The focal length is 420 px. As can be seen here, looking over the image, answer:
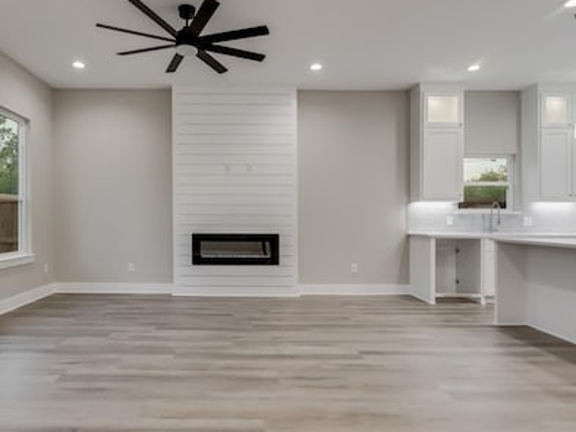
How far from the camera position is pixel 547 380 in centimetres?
288

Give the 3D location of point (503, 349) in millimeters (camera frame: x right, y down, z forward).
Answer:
(1675, 1060, 3546)

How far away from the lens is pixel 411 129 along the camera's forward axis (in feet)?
20.4

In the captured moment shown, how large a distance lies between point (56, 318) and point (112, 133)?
279 centimetres

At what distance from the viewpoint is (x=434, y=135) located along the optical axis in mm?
5972

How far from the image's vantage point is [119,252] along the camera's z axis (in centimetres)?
569

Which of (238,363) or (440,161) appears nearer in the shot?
(238,363)

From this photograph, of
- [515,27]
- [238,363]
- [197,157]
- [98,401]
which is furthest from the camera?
[197,157]

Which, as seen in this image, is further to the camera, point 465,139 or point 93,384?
point 465,139

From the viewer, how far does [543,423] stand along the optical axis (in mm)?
2251

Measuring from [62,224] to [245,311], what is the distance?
119 inches

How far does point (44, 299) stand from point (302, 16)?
177 inches

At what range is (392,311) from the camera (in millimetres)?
4934

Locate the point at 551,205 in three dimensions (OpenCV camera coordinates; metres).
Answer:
(3.63, -0.14, 6.40)

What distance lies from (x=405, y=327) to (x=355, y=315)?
610mm

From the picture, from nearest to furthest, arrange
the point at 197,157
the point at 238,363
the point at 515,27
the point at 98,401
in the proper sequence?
the point at 98,401, the point at 238,363, the point at 515,27, the point at 197,157

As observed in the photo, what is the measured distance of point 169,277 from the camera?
576 cm

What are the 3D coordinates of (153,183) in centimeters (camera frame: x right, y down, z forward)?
(-194, -46, 578)

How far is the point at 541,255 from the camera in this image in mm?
4188

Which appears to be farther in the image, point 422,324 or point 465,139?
point 465,139

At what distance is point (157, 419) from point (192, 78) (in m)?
4.33

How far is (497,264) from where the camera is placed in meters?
4.40

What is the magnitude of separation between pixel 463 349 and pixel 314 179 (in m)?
3.18
